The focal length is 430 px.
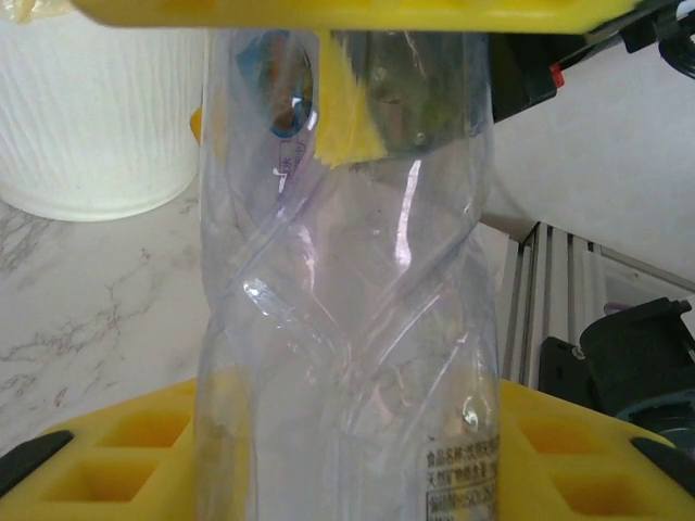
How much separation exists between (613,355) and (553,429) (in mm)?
272

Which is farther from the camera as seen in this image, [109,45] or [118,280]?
[118,280]

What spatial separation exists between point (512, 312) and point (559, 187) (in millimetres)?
203

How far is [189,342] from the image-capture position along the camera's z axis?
36.5cm

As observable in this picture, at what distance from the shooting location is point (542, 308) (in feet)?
1.59

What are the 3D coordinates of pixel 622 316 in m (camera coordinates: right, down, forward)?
(0.197, 0.041, 0.300)

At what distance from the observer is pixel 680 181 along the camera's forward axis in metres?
0.51

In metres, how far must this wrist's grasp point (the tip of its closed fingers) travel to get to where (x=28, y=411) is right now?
0.32

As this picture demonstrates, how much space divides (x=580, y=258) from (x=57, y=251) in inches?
24.06

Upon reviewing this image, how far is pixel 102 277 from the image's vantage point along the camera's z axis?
39.1cm

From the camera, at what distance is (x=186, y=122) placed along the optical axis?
0.44 meters

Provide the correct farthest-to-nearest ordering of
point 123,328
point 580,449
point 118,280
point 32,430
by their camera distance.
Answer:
point 118,280, point 123,328, point 32,430, point 580,449

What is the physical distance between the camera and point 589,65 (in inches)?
18.41

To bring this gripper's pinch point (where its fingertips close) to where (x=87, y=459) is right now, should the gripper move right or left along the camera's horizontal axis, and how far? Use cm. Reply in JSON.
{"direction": "left", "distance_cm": 3.7}

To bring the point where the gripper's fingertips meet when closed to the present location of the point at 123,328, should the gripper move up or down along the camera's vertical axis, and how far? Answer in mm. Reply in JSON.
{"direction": "down", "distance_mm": 30}

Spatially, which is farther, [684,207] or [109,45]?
[684,207]

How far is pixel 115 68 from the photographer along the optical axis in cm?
33.0

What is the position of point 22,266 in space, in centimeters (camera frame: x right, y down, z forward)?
(-29.3, 0.7, 38.0)

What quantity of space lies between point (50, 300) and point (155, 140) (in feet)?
0.56

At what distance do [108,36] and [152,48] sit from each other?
0.129 ft

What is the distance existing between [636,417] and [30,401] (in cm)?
41.9

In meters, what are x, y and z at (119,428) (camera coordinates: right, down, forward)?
(-0.037, 0.028, 0.069)

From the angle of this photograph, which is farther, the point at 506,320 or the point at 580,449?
the point at 506,320

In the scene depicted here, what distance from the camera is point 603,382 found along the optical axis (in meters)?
0.29

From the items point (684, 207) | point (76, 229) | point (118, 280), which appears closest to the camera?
point (118, 280)

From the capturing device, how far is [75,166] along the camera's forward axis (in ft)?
1.24

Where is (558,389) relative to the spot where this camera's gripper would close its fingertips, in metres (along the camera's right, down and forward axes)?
(0.201, 0.094, 0.306)
